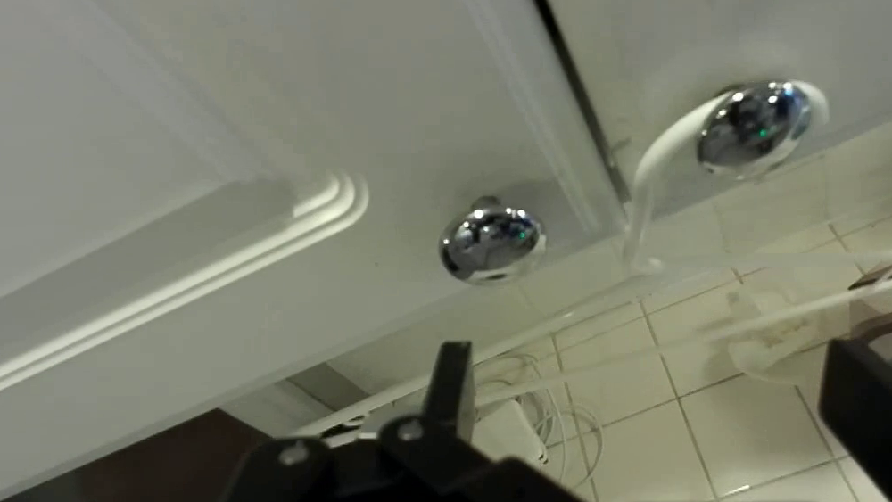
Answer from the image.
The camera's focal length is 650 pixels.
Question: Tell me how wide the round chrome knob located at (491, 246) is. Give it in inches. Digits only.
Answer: 1.1

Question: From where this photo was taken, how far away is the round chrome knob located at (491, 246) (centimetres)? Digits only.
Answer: 18.8

